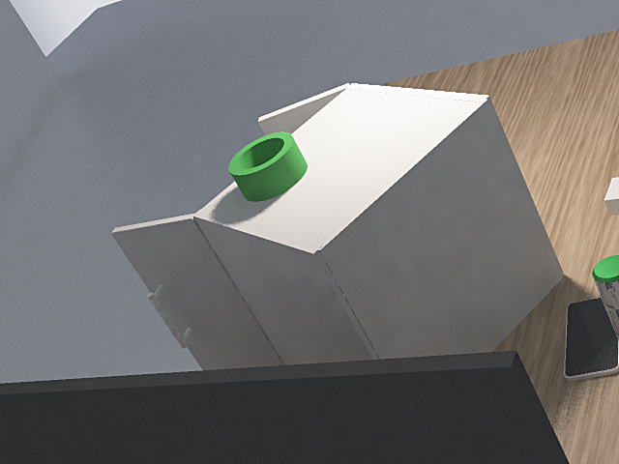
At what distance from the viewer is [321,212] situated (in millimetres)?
1411

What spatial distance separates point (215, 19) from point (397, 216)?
488.9 centimetres

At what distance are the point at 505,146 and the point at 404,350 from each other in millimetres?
321

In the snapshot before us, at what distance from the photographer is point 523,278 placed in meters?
1.562

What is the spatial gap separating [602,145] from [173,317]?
2.626ft

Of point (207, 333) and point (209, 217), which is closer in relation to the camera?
point (209, 217)

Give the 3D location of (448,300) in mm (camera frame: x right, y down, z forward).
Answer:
(193, 95, 1479)

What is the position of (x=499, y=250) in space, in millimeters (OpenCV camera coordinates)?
(273, 27, 1522)

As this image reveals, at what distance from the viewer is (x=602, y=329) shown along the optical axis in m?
1.471

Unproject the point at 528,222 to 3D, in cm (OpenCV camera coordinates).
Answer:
(32.0, -1.3, 154.8)

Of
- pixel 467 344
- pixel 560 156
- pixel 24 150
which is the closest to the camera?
pixel 467 344

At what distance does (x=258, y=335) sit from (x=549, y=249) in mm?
474

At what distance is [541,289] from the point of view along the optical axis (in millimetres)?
1589

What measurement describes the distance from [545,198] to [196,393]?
881 mm

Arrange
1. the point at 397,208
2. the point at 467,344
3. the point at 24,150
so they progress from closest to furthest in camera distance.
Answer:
the point at 397,208
the point at 467,344
the point at 24,150

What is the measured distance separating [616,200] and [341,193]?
49.8cm

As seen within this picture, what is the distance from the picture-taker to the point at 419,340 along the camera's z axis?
4.788 feet

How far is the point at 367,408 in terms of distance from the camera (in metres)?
1.039

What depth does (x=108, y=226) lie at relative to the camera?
4.402m

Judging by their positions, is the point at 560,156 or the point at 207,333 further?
the point at 560,156

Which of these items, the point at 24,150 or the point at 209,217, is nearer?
the point at 209,217

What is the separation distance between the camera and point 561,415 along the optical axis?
1.387 meters

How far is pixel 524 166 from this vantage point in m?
1.916
